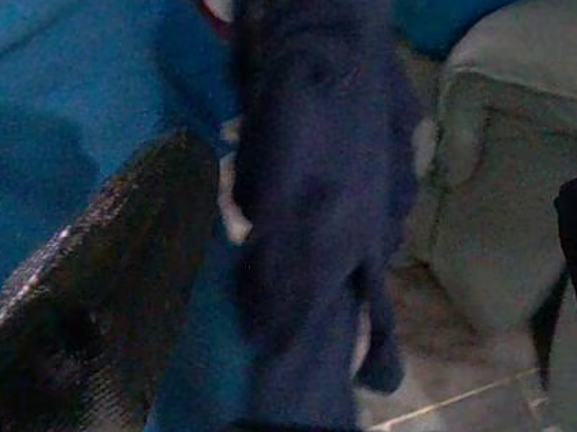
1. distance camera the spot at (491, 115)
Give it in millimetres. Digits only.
572
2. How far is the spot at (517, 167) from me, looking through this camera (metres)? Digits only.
0.571
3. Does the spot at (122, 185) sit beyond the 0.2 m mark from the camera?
no
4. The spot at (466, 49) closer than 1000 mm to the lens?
yes
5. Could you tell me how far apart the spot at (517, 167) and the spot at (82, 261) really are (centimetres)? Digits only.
57.3
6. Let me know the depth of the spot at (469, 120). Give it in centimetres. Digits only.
58.7
